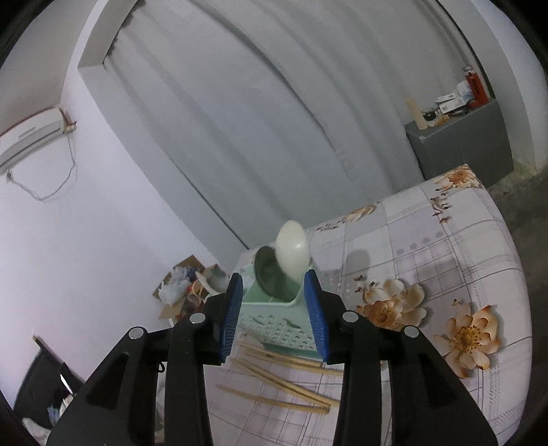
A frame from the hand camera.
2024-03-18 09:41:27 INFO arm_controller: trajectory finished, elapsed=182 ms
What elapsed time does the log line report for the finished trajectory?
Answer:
The log line reports an elapsed time of 182 ms.
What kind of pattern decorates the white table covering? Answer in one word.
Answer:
Floral
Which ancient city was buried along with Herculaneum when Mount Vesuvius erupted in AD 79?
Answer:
Pompeii was buried along with Herculaneum by the eruption.
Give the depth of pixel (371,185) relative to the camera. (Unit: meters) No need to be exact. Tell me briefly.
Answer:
Its depth is about 1.07 metres.
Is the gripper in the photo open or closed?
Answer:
The gripper is open, with a gap between its two dark fingers.
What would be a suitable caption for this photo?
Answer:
A robot gripper reaches toward a pale green basket on a table with a flowery cover.
